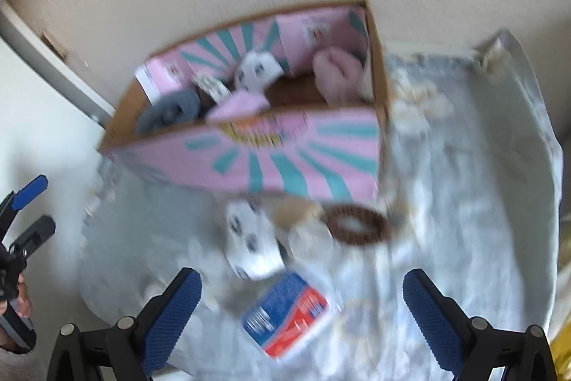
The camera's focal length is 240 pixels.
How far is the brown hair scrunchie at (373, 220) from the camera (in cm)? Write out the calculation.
True size ≈ 5.2 cm
Edge pixels: (327, 225), (389, 225)
Size in pixels = 389 − 327 = 62 px
Distance from the camera = focal length × true size / size in pixels = 240 × 5.2 / 62 = 20.1 cm
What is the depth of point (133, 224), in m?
0.271
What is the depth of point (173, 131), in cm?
17.1
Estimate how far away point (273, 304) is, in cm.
17.0
